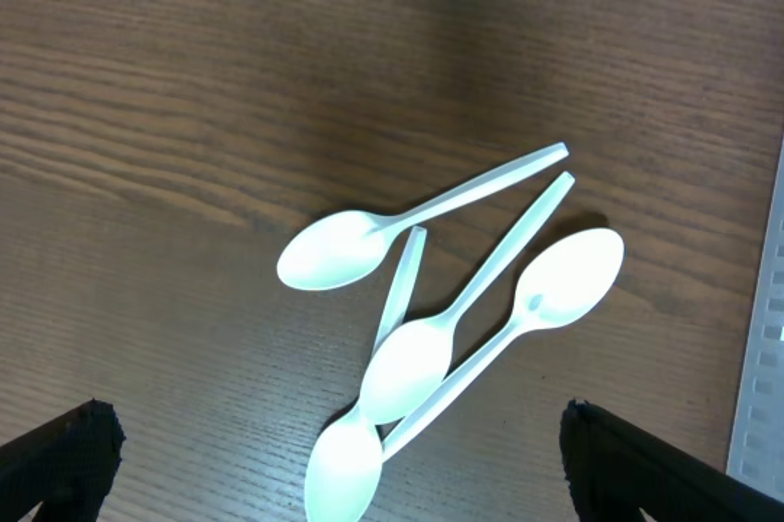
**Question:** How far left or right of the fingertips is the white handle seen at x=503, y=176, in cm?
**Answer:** 9.2 to the right

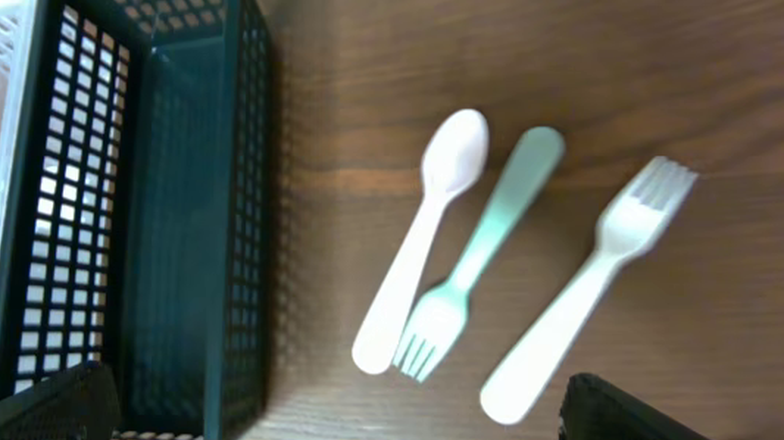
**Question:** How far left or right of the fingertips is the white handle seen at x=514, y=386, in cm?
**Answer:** 9.4 to the right

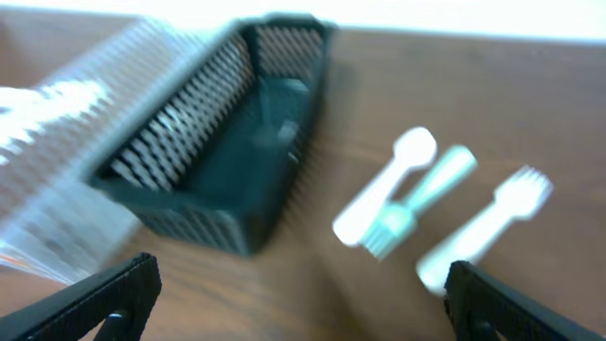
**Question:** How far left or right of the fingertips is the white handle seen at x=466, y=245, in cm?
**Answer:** 13.4 to the right

